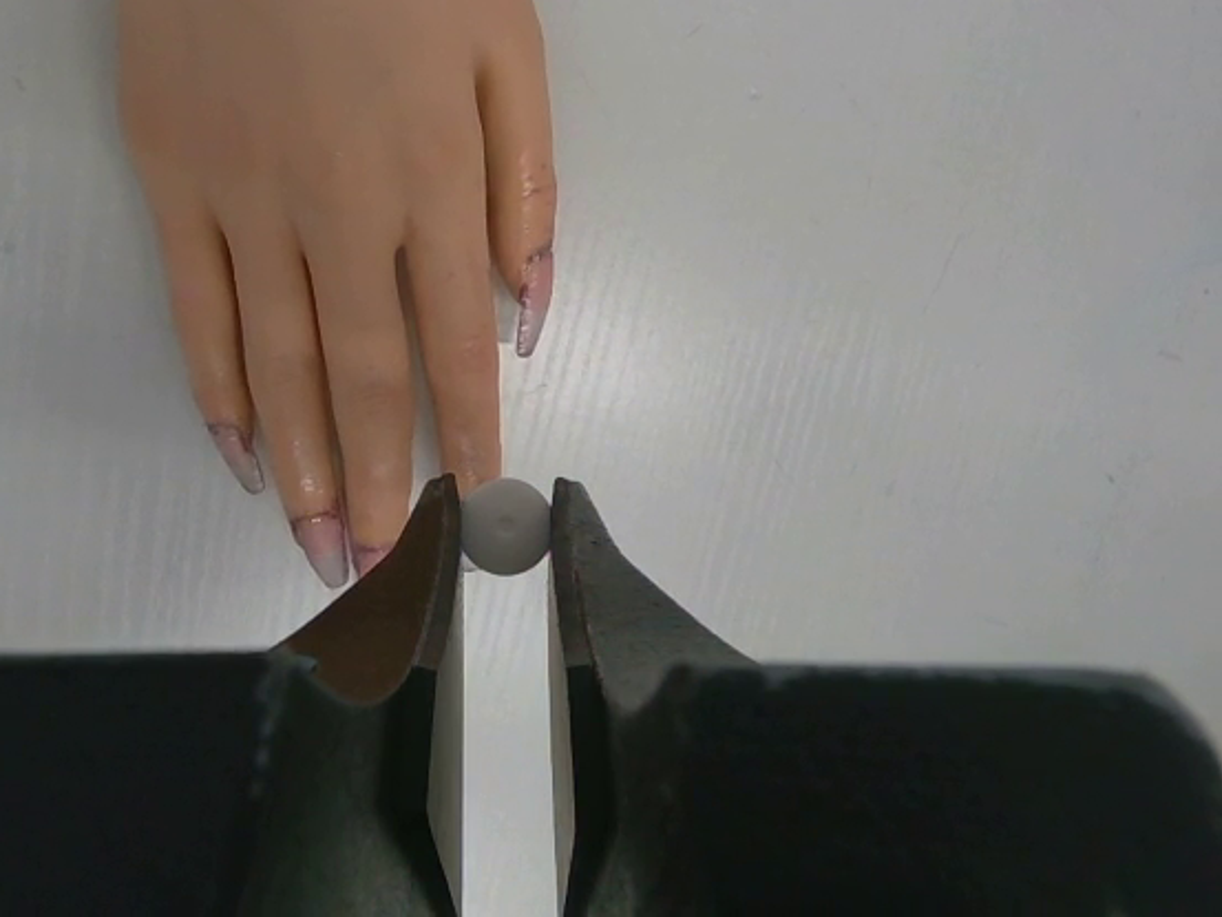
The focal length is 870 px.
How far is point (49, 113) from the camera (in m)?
0.17
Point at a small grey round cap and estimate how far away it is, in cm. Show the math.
Location: (504, 513)
Edges: (506, 478), (506, 575)
Span in pixels = 575 - 478 = 97 px
Physical span ≈ 1.5 cm
Depth = focal length * physical span / span in pixels = 870 * 1.5 / 97 = 13.5 cm
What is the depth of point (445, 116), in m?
0.16
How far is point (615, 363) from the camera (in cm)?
22.0
